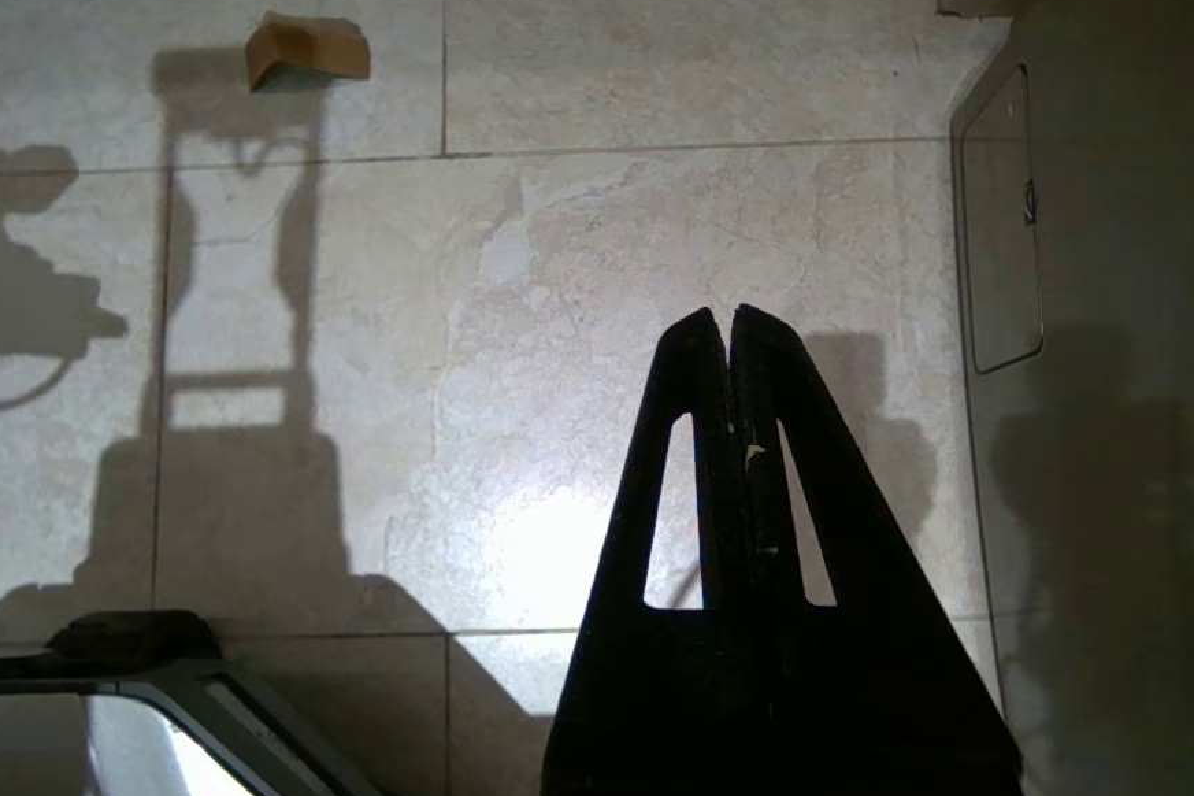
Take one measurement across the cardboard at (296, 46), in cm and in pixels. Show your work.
Physical size ~ 8.3 cm
Edge pixels: (245, 53), (366, 39)
Apparent size = sqrt((366 - 245)**2 + (53 - 39)**2) = 122 px
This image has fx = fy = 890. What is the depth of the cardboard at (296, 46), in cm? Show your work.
Depth = focal length * physical size / apparent size = 890 * 8.3 / 122 = 60.5 cm
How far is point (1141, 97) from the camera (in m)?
0.36
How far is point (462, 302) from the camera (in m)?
0.62
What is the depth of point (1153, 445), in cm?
36.0
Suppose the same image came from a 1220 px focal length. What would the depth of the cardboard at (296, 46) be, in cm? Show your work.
Depth = focal length * physical size / apparent size = 1220 * 8.3 / 122 = 83.0 cm
